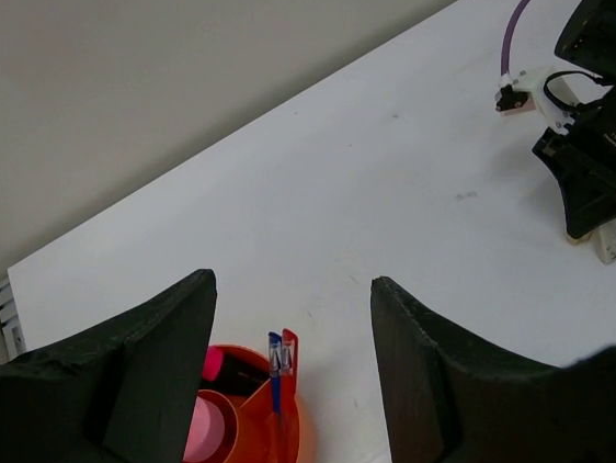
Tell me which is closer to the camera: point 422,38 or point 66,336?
point 66,336

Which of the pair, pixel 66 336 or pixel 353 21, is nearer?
pixel 66 336

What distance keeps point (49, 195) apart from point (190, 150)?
7.91 inches

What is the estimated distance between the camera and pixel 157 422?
9.7cm

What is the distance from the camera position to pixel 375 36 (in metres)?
0.71

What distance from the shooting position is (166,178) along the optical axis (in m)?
0.64

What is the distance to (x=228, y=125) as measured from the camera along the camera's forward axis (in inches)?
26.16

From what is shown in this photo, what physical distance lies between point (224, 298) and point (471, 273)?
283 millimetres

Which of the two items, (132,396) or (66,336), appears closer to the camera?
(132,396)

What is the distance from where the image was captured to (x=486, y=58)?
0.65 metres

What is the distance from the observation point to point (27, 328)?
535mm

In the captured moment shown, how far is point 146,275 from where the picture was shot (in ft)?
1.79

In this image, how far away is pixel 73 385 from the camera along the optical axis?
2.46 inches

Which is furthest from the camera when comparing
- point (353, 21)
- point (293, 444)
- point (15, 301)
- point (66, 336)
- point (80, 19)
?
point (353, 21)

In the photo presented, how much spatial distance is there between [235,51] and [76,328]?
0.41 metres

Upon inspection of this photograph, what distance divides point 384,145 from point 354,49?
0.21m

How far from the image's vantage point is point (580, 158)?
38.1 centimetres

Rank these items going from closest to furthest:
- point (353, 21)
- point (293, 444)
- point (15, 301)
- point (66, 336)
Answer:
point (293, 444) → point (66, 336) → point (15, 301) → point (353, 21)

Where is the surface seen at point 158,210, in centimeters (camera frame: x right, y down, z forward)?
(-21.0, -3.0, 60.4)

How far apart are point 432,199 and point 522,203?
10.3 centimetres

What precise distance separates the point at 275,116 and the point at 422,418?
0.62 m

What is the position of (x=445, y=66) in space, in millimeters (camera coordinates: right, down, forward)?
(210, -253, 658)

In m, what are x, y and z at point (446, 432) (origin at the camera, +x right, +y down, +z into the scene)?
(0.022, 0.032, 0.067)
